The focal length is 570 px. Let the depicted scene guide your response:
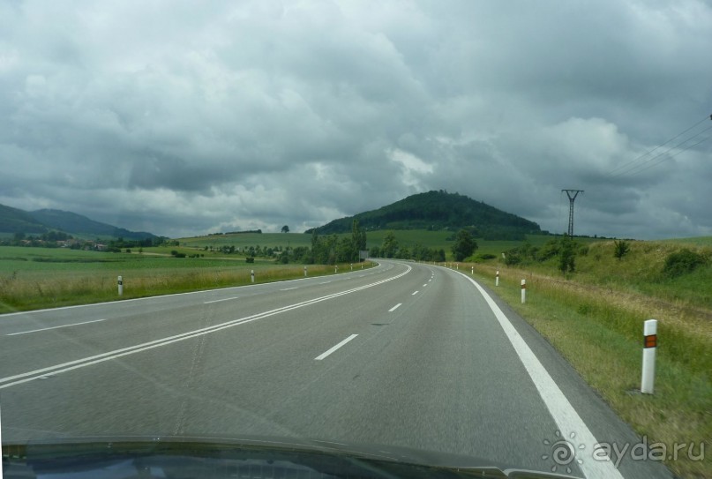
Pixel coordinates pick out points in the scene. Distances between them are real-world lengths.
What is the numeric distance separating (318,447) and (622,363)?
657 cm

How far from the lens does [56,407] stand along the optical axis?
6.13 m

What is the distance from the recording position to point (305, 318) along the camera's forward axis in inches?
587

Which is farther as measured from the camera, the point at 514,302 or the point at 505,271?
the point at 505,271

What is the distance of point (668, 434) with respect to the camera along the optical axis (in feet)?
17.6

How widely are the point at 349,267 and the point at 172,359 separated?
2507 inches

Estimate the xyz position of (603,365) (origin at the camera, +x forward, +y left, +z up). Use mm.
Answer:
(8703, -3779, -1923)

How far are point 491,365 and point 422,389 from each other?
2.13 metres

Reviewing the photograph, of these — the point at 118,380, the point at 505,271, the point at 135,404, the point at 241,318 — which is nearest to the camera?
the point at 135,404

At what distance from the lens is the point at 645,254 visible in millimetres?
61031

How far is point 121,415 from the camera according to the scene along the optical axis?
5.78 metres

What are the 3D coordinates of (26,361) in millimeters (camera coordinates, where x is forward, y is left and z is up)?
(8930, 5161, -1904)

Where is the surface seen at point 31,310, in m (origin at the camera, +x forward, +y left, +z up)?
(17.53, 9.97, -2.19)

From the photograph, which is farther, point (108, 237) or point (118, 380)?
point (108, 237)

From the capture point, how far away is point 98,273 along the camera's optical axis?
95.1ft

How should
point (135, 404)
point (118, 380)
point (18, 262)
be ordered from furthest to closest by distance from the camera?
1. point (18, 262)
2. point (118, 380)
3. point (135, 404)

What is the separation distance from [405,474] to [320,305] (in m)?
15.6

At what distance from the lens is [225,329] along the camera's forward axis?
41.6 feet

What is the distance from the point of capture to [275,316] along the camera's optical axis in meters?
15.5

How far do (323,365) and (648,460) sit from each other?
4.83m

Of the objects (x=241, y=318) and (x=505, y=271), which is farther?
(x=505, y=271)

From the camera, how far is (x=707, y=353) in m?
10.2

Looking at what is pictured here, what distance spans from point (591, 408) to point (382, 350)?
171 inches
